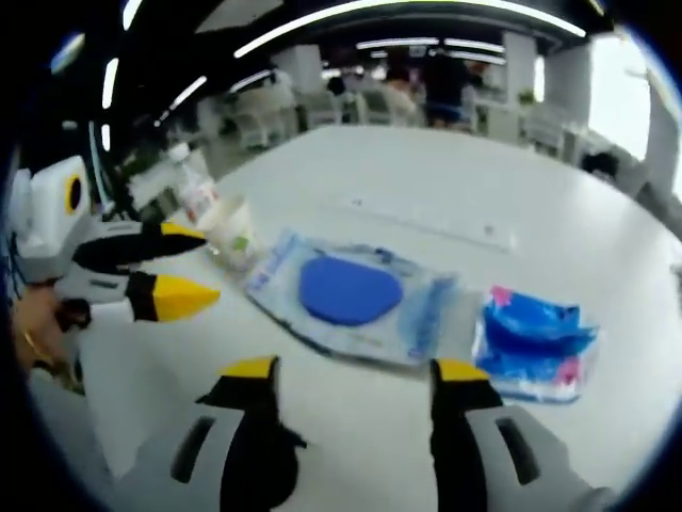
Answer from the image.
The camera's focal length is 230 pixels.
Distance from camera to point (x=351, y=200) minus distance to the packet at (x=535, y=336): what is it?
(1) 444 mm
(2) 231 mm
(2) 231 mm
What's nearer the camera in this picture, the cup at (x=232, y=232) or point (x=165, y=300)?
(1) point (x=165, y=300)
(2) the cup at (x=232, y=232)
(1) point (x=165, y=300)
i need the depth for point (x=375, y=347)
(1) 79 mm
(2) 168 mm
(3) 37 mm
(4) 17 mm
(2) 168 mm
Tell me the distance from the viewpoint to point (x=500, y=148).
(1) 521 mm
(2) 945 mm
(1) 521 mm
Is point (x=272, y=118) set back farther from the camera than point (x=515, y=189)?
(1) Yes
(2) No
(1) Yes
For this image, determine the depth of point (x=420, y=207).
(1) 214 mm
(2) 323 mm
(2) 323 mm
